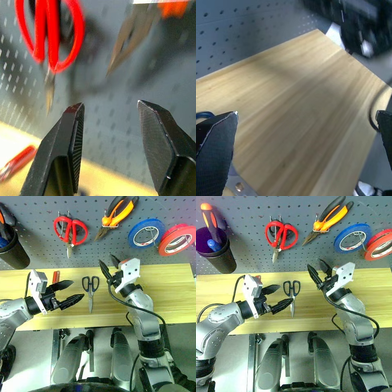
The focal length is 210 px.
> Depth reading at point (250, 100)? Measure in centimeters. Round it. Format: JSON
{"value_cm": 33}
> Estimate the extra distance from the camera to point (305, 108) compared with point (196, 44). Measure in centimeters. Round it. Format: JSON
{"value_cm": 9}
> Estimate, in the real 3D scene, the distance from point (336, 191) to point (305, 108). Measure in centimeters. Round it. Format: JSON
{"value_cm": 15}
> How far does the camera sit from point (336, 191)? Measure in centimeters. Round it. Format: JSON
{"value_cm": 29}
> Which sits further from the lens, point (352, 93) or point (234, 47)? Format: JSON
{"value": "point (352, 93)"}
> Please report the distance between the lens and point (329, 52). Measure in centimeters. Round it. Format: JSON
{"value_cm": 57}
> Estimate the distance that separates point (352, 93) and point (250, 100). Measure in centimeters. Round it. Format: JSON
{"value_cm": 26}
